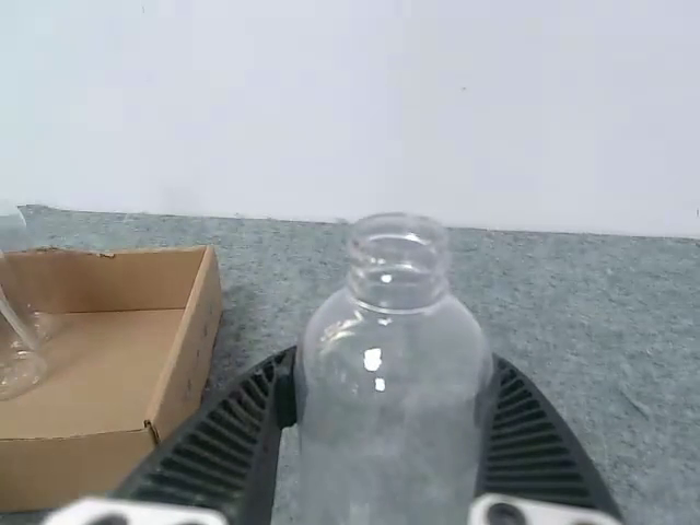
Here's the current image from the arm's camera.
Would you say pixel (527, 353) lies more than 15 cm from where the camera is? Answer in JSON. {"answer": true}
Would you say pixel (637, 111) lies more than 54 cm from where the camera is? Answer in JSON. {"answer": false}
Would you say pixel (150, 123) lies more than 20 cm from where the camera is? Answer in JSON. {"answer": true}
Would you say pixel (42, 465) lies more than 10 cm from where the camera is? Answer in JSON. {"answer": true}
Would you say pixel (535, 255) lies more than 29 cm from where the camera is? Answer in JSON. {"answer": true}
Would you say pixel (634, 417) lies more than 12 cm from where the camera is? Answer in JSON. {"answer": true}
